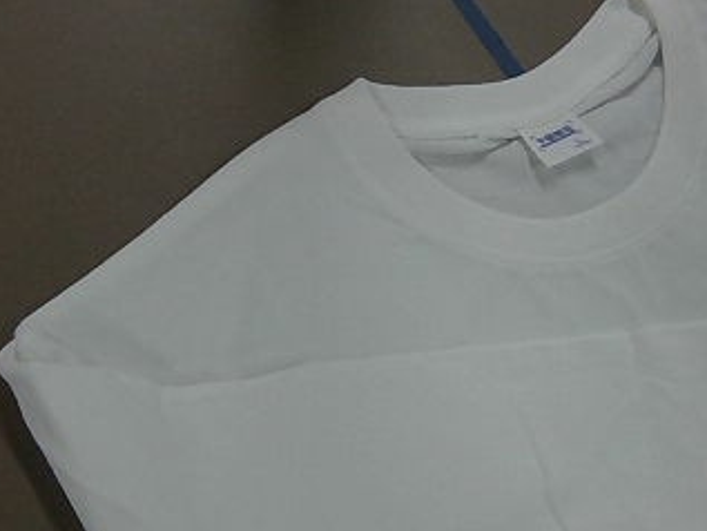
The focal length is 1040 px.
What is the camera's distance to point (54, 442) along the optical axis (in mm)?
370

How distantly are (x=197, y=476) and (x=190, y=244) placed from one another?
94 mm

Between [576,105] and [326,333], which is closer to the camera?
[326,333]

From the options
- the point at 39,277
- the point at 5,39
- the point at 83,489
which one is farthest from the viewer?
the point at 5,39

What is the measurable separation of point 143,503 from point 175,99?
173 millimetres

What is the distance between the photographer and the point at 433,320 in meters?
0.42

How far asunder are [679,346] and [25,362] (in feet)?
0.85

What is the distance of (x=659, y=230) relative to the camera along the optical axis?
45.3cm

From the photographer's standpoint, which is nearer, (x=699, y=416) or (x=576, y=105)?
(x=699, y=416)

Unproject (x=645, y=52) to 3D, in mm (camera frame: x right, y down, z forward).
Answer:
(139, -101, 496)

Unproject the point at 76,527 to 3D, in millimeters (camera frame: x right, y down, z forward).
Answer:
(-96, 91, 360)

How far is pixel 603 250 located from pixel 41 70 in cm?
25.0

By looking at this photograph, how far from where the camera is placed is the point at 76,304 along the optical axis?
39.5cm

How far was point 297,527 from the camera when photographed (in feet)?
1.22

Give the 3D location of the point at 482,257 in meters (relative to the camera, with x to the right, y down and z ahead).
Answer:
(0.054, -0.003, 0.433)

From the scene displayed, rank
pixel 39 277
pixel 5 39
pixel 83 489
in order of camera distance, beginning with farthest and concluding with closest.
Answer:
pixel 5 39 → pixel 39 277 → pixel 83 489

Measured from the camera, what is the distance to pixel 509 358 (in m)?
0.41

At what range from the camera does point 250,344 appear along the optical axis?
400 millimetres

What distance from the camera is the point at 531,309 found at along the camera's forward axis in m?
0.43

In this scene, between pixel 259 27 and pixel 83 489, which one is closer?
pixel 83 489

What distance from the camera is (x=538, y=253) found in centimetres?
43.8

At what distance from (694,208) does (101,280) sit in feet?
0.85

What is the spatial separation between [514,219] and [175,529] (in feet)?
0.63
